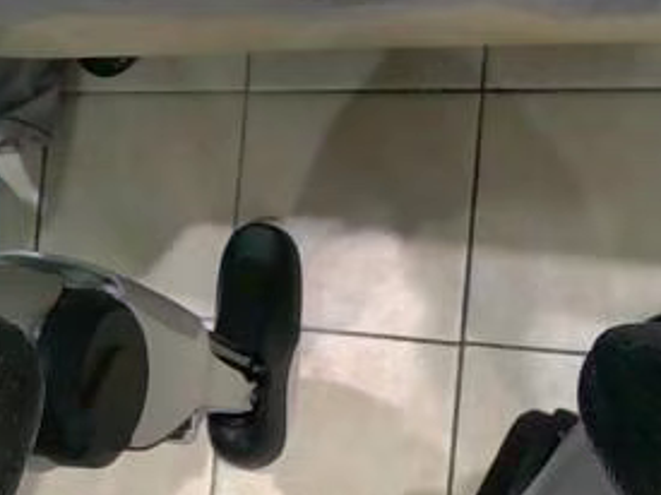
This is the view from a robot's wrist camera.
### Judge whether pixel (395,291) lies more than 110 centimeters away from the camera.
no

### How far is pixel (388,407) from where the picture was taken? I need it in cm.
70.8 centimeters

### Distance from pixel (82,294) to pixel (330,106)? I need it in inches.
14.3 inches

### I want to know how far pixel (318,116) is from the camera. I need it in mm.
732 millimeters

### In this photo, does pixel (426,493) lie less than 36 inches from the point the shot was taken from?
yes

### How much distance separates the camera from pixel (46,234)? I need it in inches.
31.2 inches

